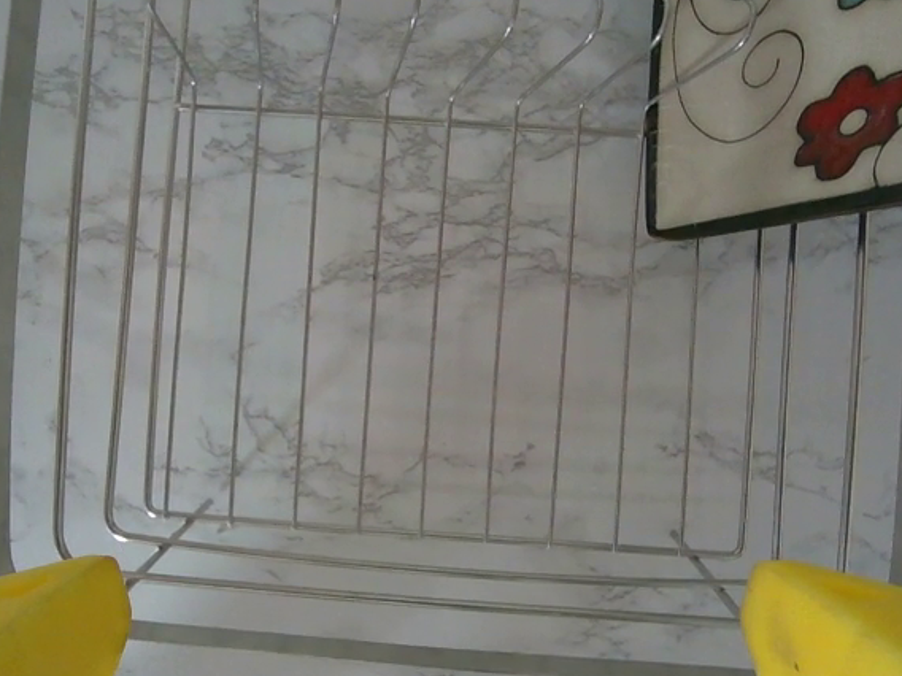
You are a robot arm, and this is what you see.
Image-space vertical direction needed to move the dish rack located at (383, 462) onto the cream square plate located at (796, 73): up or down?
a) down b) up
b
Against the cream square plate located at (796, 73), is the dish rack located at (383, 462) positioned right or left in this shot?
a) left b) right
a
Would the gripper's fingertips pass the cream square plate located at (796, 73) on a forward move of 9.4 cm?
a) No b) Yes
a
